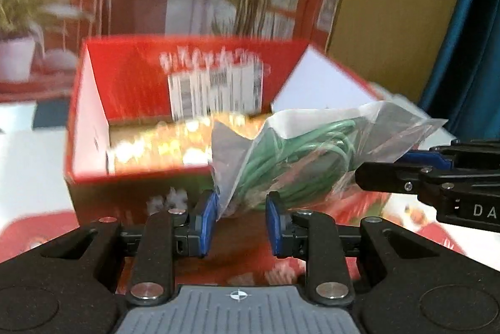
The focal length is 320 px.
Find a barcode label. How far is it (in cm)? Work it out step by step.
Location: (232, 88)
Endpoints: (169, 94), (261, 87)
Size in pixels = sqrt((261 - 169)**2 + (94 - 87)**2) = 92 px
True size ~ 12.9 cm
Distance = focal length * true size / size in pixels = 320 * 12.9 / 92 = 44.9 cm
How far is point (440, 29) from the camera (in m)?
0.64
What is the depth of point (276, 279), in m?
0.26
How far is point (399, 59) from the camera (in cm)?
71.2
